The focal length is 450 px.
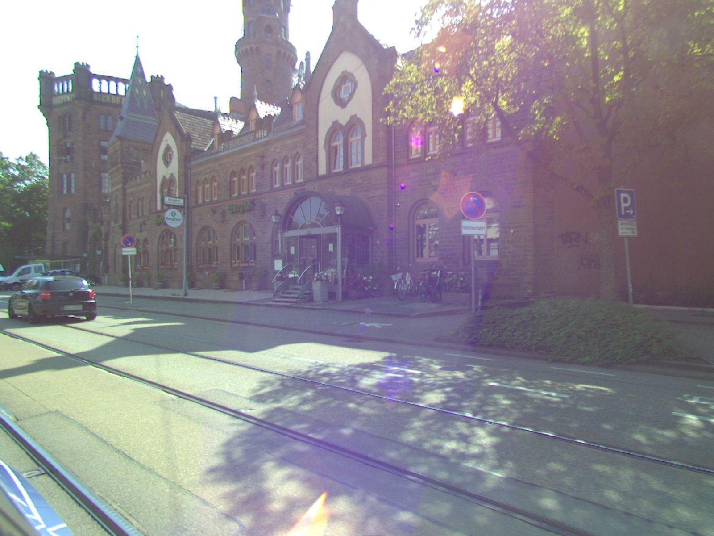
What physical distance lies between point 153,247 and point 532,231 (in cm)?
2728

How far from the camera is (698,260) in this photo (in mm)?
17383

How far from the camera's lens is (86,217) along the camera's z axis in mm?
46499

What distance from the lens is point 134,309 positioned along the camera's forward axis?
68.8ft

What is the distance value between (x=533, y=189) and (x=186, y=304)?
1624 centimetres

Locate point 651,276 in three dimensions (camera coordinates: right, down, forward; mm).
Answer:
(9619, 283, 14164)

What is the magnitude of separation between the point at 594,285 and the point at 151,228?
29.2m

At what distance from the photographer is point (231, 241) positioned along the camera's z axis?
26.7 m

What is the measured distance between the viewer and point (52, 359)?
814cm

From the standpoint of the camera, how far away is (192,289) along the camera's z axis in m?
29.5

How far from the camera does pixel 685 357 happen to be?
6851mm

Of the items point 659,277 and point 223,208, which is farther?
point 223,208

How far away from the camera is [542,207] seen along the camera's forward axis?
1457cm

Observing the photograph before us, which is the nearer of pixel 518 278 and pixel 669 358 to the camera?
pixel 669 358

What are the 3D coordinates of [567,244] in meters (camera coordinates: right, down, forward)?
(7.17, -0.78, 14.86)

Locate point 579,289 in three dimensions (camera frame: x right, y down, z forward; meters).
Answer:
(7.69, 0.73, 15.06)

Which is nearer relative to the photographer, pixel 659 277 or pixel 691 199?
pixel 659 277

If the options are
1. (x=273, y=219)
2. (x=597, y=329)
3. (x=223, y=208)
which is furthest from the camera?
(x=223, y=208)

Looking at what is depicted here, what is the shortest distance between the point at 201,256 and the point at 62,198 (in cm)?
3168

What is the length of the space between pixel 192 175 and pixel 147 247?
799 cm

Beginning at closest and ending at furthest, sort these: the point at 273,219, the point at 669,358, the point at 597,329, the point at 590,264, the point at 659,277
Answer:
the point at 669,358, the point at 597,329, the point at 659,277, the point at 590,264, the point at 273,219

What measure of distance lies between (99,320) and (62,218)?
147 ft

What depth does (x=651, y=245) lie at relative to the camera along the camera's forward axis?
16423 millimetres
